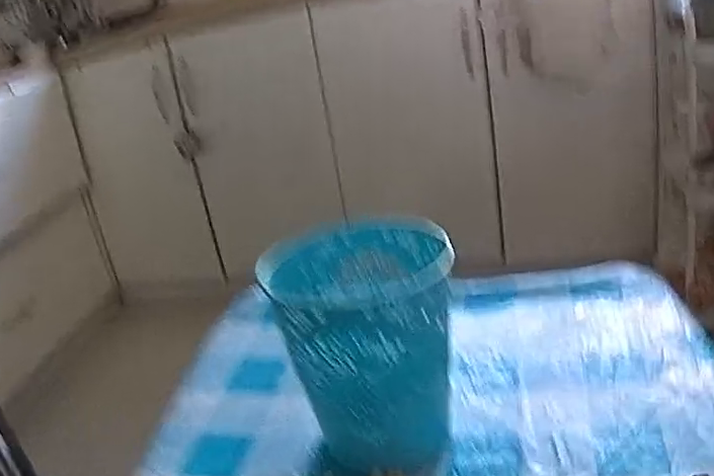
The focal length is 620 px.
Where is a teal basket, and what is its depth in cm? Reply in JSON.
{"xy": [340, 313], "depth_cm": 37.9}
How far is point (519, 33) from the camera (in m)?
1.146
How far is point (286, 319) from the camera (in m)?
0.400
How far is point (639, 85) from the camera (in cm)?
121.8
